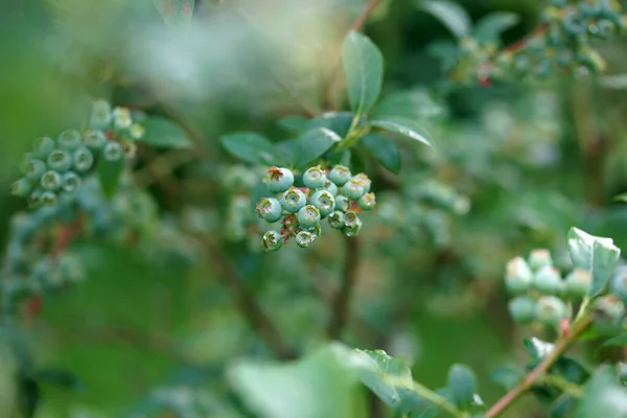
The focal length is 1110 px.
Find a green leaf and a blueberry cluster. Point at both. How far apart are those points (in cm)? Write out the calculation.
Green leaf: pixel (362, 71), depth: about 42.7 cm
Blueberry cluster: pixel (75, 156), depth: about 42.7 cm
Difference in the image plane: about 11.5 cm
Depth difference = 42.7 - 42.7 = 0.0 cm
Straight-line distance = sqrt(difference in the image plane^2 + depth difference^2) = sqrt(11.5^2 + 0.0^2) = 11.5 cm
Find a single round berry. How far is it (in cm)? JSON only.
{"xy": [517, 276], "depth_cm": 36.5}
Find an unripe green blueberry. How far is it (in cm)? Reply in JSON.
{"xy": [608, 315], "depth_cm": 34.3}
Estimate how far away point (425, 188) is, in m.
0.601
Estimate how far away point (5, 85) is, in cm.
32.8
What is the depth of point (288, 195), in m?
0.374
